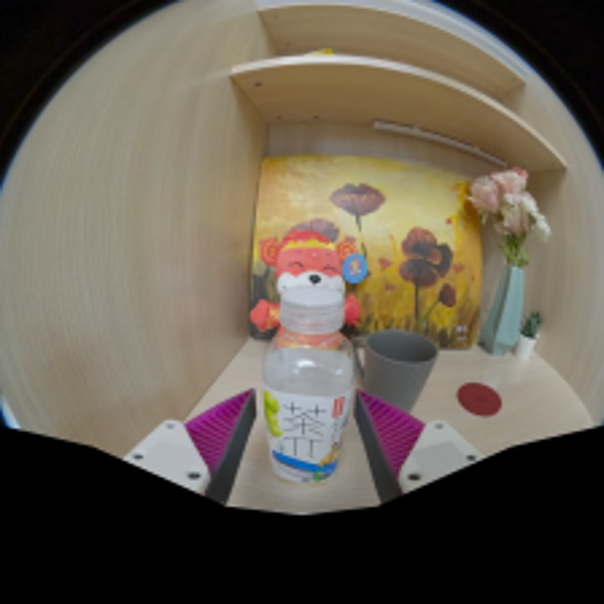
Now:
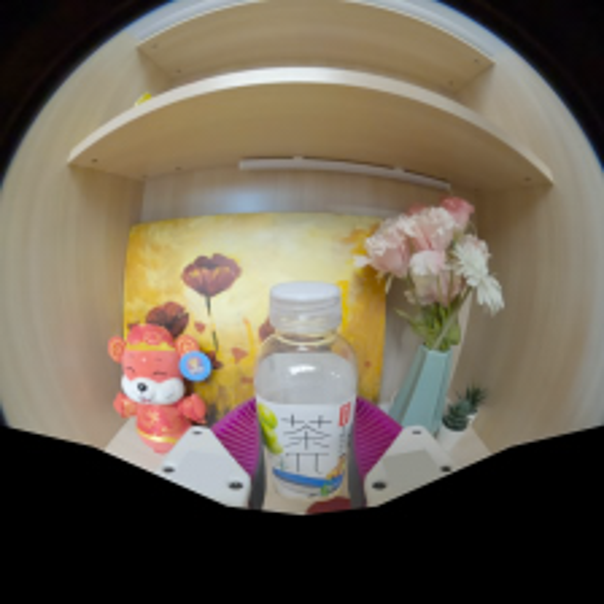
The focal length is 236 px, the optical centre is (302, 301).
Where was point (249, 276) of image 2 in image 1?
[391, 203]
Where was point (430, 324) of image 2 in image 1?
[510, 248]
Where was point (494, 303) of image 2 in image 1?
[546, 229]
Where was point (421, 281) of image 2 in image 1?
[507, 215]
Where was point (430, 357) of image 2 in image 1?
[513, 272]
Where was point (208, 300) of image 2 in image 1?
[359, 218]
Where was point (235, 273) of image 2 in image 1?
[381, 200]
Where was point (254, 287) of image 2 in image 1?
[396, 211]
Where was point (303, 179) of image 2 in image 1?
[415, 144]
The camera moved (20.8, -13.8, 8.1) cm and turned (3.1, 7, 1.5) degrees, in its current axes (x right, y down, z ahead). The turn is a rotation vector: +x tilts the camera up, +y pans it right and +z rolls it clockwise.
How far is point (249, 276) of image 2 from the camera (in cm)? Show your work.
In image 1: (391, 203)
Lens distortion: too large to triangulate
Depth: about 37.3 cm
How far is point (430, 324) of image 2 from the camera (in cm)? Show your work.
In image 1: (510, 248)
Lens distortion: too large to triangulate
Depth: about 31.4 cm
